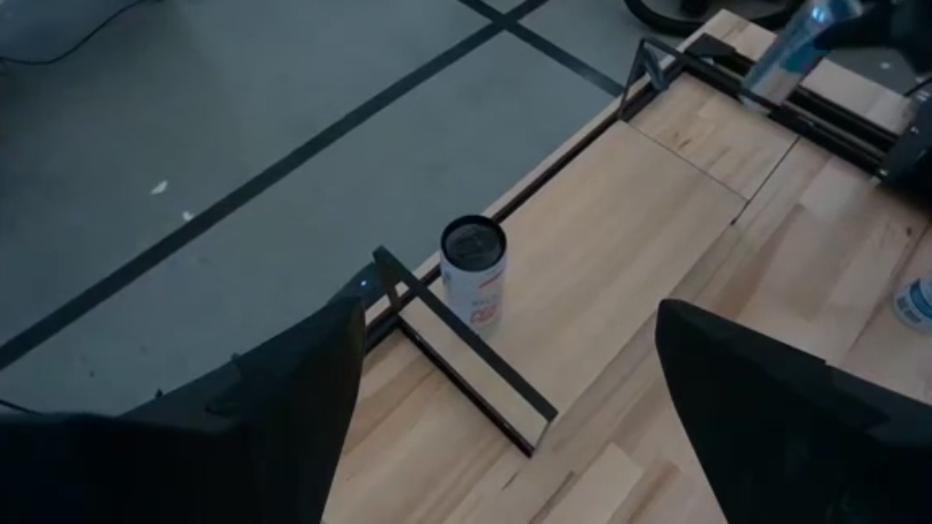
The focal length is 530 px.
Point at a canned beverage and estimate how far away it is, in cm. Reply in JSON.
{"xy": [793, 55], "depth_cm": 55.8}
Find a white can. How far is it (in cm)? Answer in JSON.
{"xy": [471, 237], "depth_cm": 43.6}
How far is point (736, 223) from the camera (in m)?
0.688
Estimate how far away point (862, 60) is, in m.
2.098
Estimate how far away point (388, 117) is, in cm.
193.3
